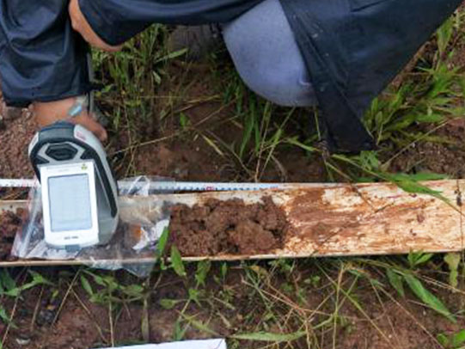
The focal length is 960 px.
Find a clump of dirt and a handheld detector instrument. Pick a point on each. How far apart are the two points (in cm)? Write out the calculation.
Clump of dirt: at (228, 228), depth ≈ 130.9 cm
Handheld detector instrument: at (75, 186), depth ≈ 124.3 cm
Gap across the image ≈ 20.9 cm
Depth gap = 130.9 - 124.3 = 6.6 cm
Total distance = √(gap across the image² + depth gap²) = √(20.9² + 6.6²) = 21.9 cm
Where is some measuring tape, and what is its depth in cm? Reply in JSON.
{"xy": [147, 186], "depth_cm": 136.7}
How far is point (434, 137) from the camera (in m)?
1.366
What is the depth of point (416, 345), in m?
1.314
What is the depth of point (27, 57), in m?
1.218
